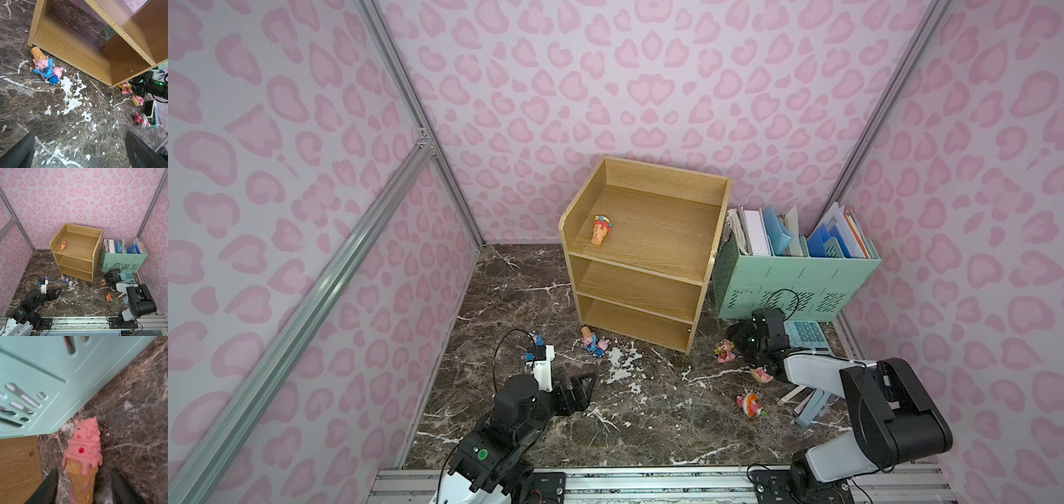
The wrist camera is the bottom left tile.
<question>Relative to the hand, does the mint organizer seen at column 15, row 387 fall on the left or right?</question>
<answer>Left, judging by the image.</answer>
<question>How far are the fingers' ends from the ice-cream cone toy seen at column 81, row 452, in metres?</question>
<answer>0.028m away.</answer>
